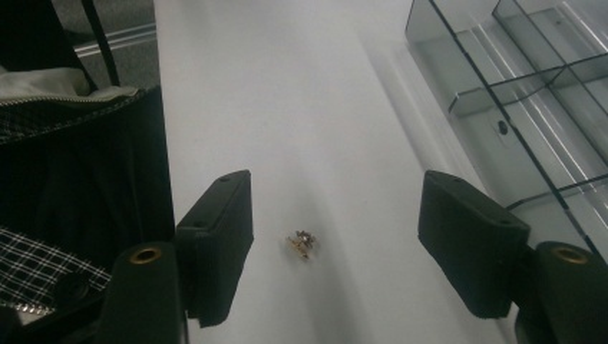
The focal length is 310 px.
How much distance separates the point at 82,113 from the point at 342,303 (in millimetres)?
235

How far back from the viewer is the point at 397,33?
21.0 cm

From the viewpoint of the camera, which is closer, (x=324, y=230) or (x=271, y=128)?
(x=324, y=230)

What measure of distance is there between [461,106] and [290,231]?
0.109m

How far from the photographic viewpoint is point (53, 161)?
0.204m

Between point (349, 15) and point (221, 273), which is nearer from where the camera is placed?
point (221, 273)

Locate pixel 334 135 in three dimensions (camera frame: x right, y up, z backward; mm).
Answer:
(18, 21, -180)

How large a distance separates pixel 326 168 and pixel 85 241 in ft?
0.465

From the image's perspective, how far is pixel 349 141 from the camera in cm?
17.8

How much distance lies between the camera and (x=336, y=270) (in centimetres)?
15.0

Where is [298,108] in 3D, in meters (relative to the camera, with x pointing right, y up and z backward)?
(-0.003, 0.038, -0.188)

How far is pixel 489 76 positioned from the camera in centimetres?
19.1

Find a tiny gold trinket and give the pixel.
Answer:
[303,244]

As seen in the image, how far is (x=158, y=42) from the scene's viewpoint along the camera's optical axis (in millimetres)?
215

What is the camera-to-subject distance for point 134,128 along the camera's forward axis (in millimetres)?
249

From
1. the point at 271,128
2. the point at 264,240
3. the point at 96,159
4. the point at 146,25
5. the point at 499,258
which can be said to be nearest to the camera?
the point at 499,258

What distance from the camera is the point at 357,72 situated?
198mm

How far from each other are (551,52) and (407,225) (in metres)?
0.150
